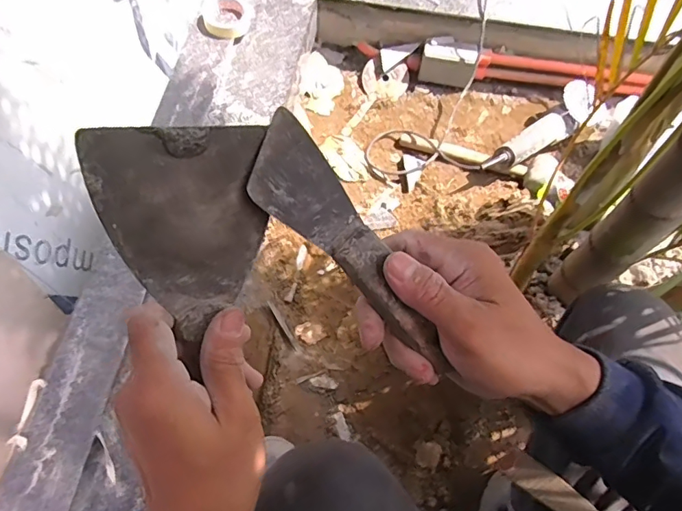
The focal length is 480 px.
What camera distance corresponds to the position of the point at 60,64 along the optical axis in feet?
3.003

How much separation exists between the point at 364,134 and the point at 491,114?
299 mm

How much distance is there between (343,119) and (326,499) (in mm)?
977

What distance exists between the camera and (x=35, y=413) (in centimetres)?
62.5

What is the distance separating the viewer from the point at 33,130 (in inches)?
33.72

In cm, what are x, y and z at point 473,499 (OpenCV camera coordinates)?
(21.1, 38.9, 73.5)

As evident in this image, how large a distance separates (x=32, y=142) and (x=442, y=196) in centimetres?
76.4

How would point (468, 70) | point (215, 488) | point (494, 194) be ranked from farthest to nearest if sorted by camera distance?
point (468, 70) > point (494, 194) > point (215, 488)

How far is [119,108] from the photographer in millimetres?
1096

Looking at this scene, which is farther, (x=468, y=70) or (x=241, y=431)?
(x=468, y=70)

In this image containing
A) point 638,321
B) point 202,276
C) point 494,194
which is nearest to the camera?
point 202,276

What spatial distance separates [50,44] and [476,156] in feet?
2.775

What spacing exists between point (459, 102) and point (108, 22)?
0.773 metres

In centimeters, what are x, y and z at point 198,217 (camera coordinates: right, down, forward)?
(-7.2, -1.8, 24.5)

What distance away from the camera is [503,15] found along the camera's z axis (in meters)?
1.143

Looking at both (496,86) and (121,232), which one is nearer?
(121,232)

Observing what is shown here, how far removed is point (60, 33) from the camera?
3.004 feet

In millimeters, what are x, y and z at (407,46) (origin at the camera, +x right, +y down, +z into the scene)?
(151, -474, 1158)

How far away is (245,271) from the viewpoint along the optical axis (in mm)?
268

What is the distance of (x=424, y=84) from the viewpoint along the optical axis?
3.881 feet

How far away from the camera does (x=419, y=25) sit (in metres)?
1.127

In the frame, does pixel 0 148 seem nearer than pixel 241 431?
No

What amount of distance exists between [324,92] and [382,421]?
765 millimetres
